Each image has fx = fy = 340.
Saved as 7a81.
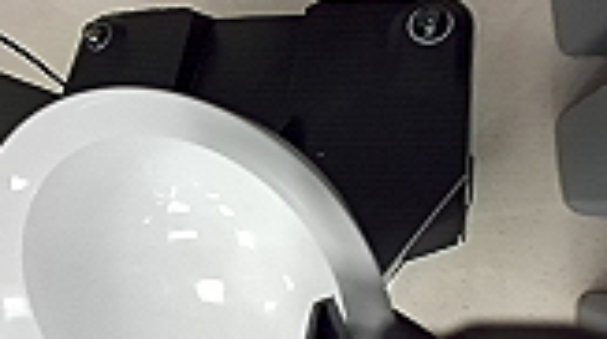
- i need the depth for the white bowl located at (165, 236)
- Around 163 millimetres
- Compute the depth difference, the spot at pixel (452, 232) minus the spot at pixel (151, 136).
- Around 293 millimetres
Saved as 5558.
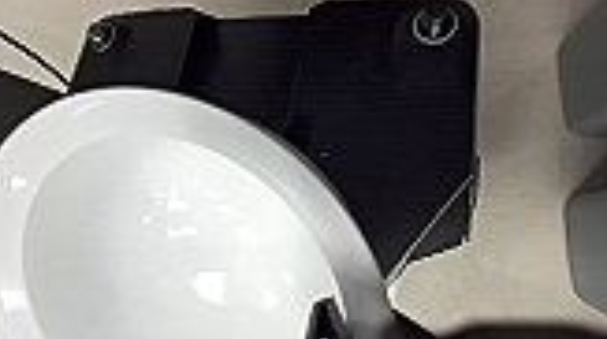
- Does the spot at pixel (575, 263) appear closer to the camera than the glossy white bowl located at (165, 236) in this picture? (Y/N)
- N
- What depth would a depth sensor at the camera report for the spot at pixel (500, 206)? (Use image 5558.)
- Around 624 millimetres
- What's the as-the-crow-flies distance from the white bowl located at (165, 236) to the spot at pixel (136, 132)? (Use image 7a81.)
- Around 51 millimetres
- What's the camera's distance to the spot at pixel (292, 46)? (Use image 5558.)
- Around 527 millimetres
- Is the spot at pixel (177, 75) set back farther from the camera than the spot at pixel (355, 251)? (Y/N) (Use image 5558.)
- Y
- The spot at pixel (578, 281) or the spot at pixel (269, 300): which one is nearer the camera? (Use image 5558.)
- The spot at pixel (269, 300)
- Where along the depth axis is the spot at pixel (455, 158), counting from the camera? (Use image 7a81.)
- Around 382 millimetres
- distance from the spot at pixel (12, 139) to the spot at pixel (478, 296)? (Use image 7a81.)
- Around 729 millimetres
